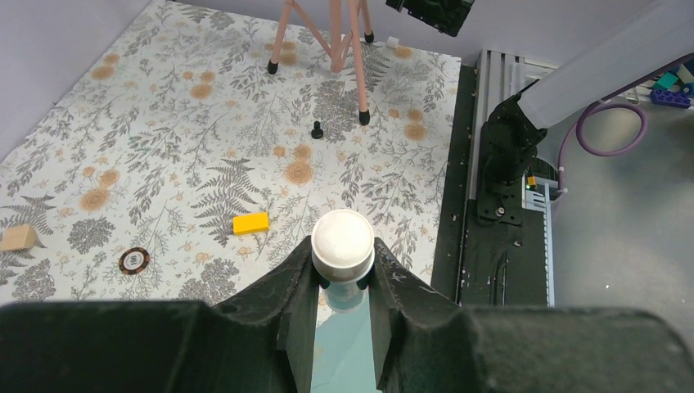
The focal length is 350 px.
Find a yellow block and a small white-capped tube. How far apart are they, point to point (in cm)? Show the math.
Yellow block: pixel (251, 223), depth ≈ 51.4 cm
Small white-capped tube: pixel (343, 229), depth ≈ 10.6 cm
Gap in the image plane ≈ 14.2 cm
Depth gap = 51.4 - 10.6 = 40.8 cm
Total distance = sqrt(gap in the image plane^2 + depth gap^2) = sqrt(14.2^2 + 40.8^2) = 43.2 cm
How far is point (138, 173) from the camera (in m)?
0.562
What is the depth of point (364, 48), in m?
0.737
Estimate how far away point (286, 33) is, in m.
0.750
